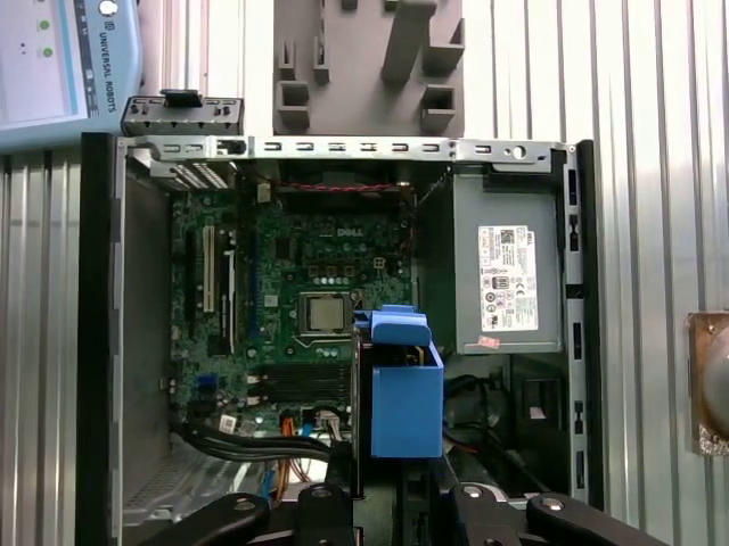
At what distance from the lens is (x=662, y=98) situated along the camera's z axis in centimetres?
51.6

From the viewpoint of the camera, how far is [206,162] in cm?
32.4

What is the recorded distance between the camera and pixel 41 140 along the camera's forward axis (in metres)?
0.44

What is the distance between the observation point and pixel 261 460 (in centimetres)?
38.2

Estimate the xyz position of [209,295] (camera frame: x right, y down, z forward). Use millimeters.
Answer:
(-154, 16, 443)

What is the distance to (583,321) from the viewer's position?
0.32 metres

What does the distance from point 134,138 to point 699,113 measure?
595mm

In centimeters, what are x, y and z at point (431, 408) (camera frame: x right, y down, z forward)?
(1.7, 3.4, 11.9)

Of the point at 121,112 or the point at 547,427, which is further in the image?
the point at 121,112

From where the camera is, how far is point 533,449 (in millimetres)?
403

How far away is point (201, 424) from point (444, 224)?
0.27 metres

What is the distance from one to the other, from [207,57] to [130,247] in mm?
244

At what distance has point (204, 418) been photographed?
44.3 cm

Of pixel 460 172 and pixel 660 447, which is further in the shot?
pixel 660 447

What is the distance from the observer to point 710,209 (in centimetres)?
51.3

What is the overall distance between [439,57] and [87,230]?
374 millimetres

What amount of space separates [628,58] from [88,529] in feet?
2.23

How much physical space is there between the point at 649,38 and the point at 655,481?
50.9 centimetres

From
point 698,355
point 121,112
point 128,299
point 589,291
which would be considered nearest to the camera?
point 589,291

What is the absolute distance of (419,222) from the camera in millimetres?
462

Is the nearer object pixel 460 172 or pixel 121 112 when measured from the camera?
pixel 460 172

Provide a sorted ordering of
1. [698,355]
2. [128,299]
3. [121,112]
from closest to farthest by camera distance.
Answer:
1. [128,299]
2. [121,112]
3. [698,355]

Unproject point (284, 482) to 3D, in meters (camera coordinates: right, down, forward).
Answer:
(-0.072, 0.181, 0.396)
